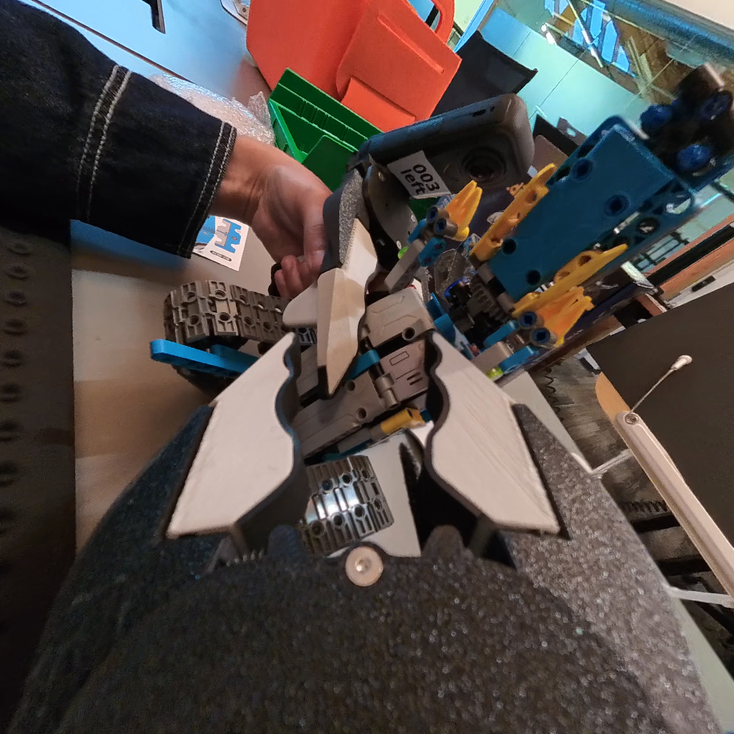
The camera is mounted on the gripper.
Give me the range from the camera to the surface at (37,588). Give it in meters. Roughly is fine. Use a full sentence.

Looking through the camera, the surface at (37,588) is about 0.13 m away.

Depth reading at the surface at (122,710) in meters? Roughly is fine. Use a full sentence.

The distance between the lens and the surface at (122,710) is 0.04 m.

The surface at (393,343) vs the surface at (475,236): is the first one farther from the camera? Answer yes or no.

no

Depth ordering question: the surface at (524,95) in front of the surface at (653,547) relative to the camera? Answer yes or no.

no

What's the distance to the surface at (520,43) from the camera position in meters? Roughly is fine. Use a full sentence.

In camera coordinates, the surface at (520,43) has a depth of 3.99 m.

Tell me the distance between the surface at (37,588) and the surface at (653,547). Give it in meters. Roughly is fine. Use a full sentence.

Taking depth into account, the surface at (37,588) and the surface at (653,547) are 2.69 m apart.

